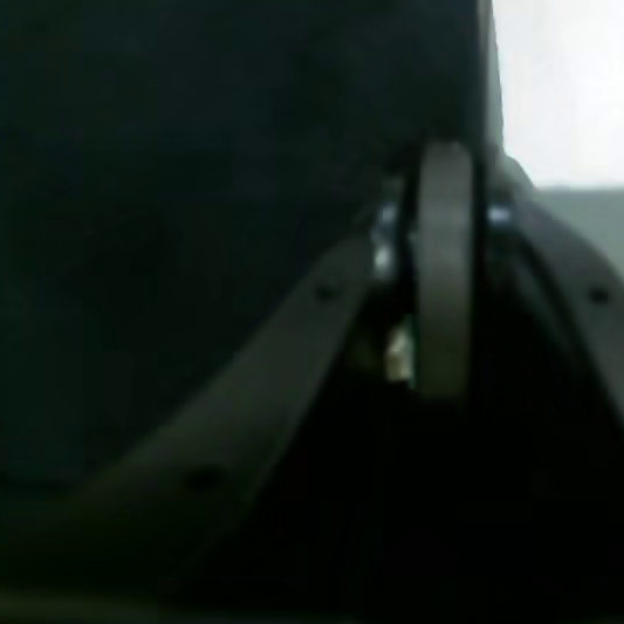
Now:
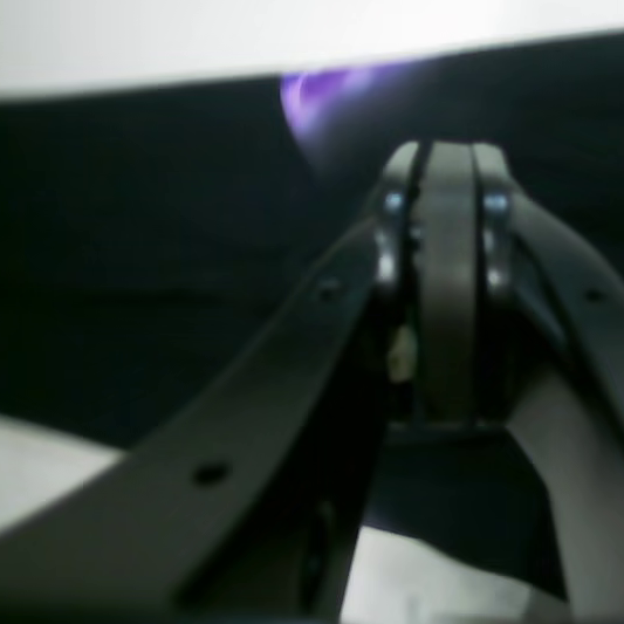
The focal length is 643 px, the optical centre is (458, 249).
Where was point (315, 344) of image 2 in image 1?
on the gripper
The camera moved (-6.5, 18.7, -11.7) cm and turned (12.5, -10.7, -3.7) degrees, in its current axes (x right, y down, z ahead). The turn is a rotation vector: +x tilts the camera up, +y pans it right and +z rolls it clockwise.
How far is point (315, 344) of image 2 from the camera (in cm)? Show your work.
Match in image 1: it moves with the camera, so can't triangulate
Depth by eye ≈ 7.7 cm
